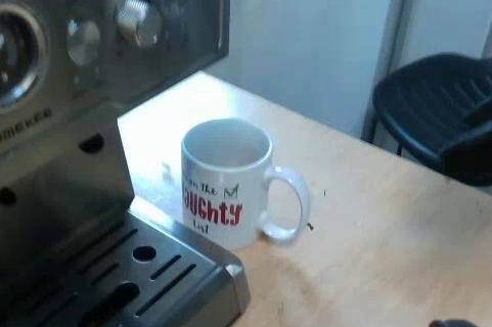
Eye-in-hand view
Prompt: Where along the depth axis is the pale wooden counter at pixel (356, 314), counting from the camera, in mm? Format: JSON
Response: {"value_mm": 525}

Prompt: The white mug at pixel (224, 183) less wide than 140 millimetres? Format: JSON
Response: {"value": true}

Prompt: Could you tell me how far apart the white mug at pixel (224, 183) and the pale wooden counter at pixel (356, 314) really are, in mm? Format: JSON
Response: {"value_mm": 157}

